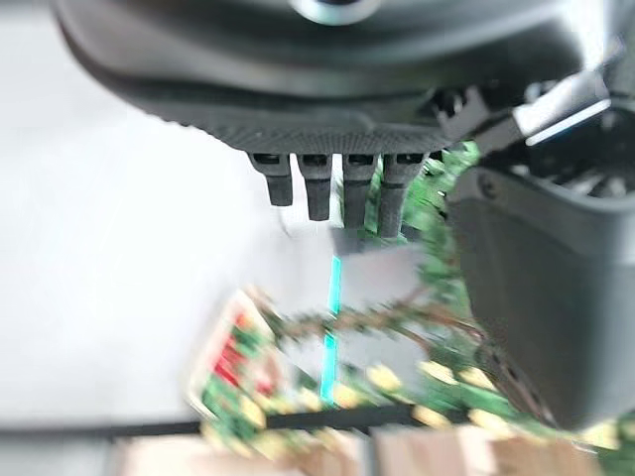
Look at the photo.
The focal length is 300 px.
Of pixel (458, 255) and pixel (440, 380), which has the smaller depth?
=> pixel (458, 255)
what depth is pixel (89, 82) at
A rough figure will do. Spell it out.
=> eighty-one centimetres
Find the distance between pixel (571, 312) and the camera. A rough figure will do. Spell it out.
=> six centimetres
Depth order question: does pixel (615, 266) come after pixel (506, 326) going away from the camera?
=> nope
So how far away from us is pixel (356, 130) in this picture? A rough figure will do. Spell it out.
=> seven centimetres
